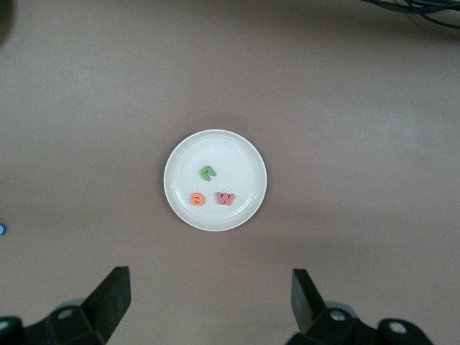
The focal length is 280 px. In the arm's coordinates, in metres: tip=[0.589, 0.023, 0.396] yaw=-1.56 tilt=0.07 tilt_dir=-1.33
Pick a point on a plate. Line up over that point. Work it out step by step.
Plate: at (214, 180)
Going straight down, the gripper lands at: (211, 184)
Offset right in the picture ≈ 0.007 m
Offset up in the picture ≈ 0.008 m
Picture right, in the arm's axes = (cos(yaw), sin(yaw)) = (cos(-1.56), sin(-1.56)) = (0.011, -1.000)
Picture up, in the arm's axes = (-sin(yaw), cos(yaw)) = (1.000, 0.011)
Move = offset right · picture right + offset up · picture up = 0.007 · (0.011, -1.000) + 0.008 · (1.000, 0.011) = (0.008, -0.007) m
New position = tip + move = (0.589, 0.023) + (0.008, -0.007) = (0.597, 0.016) m
Length of the move = √(0.008² + (-0.007)²) = 0.011 m
Lined up to begin with (within 0.02 m)? 0.011 < 0.02, so yes
